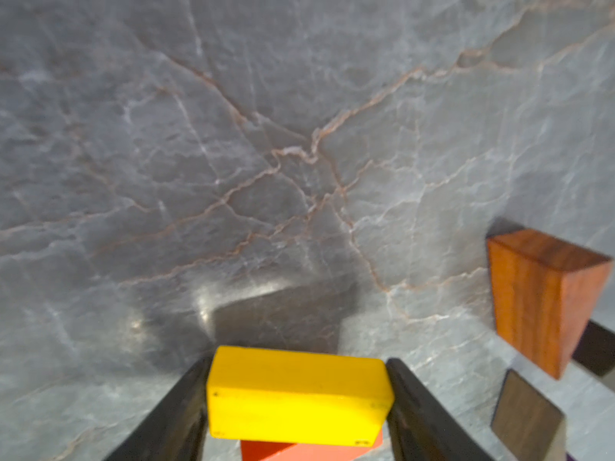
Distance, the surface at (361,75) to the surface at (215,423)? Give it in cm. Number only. 11
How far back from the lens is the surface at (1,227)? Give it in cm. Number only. 6
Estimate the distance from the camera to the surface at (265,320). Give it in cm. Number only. 10
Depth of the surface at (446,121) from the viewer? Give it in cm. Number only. 9
